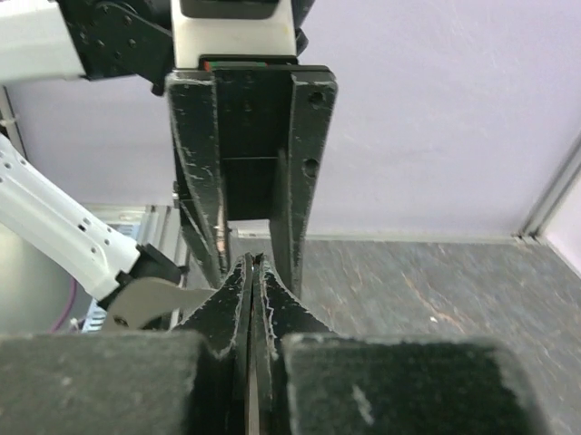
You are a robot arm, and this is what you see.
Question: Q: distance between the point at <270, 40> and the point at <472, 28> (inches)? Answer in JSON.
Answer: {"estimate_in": 21.9}

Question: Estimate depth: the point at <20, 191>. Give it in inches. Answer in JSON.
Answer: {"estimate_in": 14.0}

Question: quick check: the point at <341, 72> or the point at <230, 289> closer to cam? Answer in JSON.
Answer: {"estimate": "point at <230, 289>"}

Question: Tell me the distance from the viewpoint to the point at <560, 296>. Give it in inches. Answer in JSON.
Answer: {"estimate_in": 27.6}

